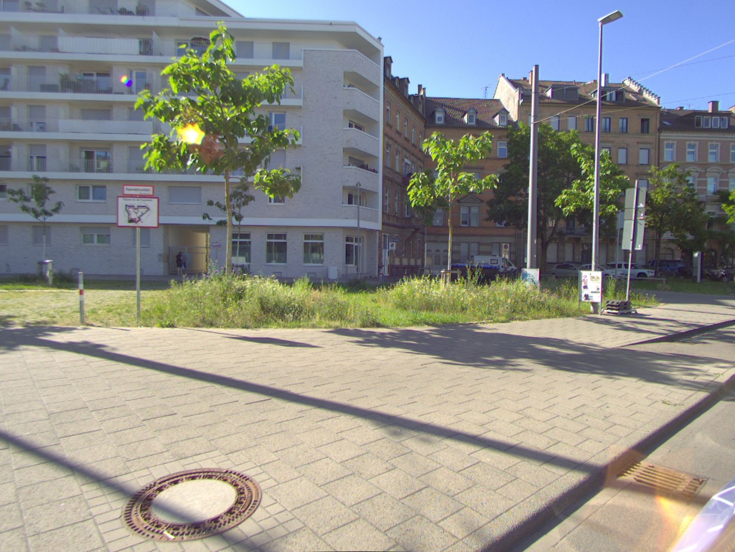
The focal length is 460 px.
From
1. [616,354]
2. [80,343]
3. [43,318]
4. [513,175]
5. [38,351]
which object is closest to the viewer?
[38,351]

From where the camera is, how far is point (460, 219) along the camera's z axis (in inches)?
1962

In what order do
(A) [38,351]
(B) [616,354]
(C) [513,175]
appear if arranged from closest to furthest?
(A) [38,351] → (B) [616,354] → (C) [513,175]

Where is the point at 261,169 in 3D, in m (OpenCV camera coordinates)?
(-2.83, -2.73, 12.11)

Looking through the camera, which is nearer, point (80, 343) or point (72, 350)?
point (72, 350)

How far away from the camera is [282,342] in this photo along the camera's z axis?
7.26 m

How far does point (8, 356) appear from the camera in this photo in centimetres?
580

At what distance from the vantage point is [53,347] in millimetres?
6376

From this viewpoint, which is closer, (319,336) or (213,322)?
(319,336)

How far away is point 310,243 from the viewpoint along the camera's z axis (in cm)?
3889

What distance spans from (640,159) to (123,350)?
188 ft

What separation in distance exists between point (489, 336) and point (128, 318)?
7118mm

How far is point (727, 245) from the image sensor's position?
51.6 metres

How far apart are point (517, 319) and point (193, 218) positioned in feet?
92.9

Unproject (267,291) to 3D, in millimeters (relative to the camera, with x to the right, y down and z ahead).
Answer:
(-2367, 363, 10764)

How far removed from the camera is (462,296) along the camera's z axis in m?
12.0

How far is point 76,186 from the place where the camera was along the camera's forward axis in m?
33.4

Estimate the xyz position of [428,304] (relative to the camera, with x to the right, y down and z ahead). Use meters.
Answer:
(1.65, 0.74, 12.41)

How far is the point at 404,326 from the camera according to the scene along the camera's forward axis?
30.8 feet

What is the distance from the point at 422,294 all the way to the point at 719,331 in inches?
287

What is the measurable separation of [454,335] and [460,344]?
0.80 m

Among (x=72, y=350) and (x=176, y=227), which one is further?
(x=176, y=227)

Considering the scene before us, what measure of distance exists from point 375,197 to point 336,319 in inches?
1127
